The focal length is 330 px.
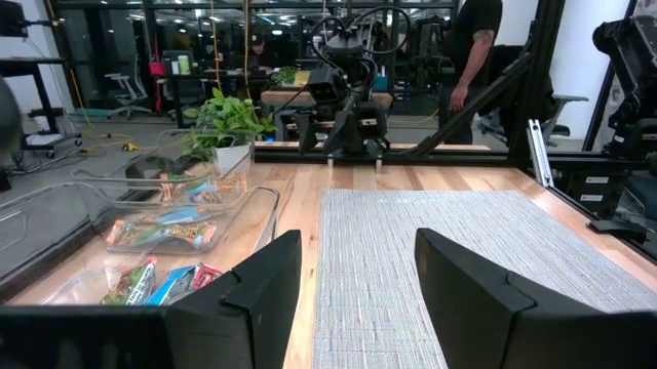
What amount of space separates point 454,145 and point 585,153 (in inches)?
11.57

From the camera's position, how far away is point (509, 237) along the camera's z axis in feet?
1.505

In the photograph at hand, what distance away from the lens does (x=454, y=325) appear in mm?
80

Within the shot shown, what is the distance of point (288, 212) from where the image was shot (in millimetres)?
531

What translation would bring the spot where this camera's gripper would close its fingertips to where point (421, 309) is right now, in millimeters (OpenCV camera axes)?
(79, 101, 220)

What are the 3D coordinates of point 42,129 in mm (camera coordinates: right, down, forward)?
(-3591, -725, 4090)

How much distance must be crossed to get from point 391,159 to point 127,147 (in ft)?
13.756

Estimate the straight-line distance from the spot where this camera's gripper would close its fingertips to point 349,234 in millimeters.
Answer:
361

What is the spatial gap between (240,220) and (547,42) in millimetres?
664

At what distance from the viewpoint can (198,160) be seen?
719 mm

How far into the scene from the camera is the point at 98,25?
4.217 metres

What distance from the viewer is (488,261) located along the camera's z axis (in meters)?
0.080

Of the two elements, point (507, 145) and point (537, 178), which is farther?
point (507, 145)

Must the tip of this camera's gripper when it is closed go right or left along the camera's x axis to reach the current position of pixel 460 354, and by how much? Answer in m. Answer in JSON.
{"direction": "right", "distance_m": 0.020}

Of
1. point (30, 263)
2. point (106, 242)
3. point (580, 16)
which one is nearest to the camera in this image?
point (30, 263)

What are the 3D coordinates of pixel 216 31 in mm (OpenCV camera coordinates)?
(-1432, -1951, 4107)

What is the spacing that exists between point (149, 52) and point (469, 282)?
5.125 m

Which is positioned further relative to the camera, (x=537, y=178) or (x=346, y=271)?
(x=537, y=178)

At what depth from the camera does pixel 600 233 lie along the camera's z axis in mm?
470

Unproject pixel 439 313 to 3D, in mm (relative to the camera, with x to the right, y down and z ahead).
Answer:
(29, 33, 87)

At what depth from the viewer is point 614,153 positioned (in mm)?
761

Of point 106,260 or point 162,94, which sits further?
point 162,94

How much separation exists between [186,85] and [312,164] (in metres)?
4.102

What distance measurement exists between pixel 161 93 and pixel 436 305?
527.1 cm

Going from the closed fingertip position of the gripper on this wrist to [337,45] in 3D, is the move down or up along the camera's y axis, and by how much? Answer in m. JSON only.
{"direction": "up", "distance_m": 0.261}

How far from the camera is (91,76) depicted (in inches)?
174.56

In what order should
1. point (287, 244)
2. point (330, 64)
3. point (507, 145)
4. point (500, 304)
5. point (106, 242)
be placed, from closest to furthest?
point (500, 304) → point (287, 244) → point (106, 242) → point (330, 64) → point (507, 145)
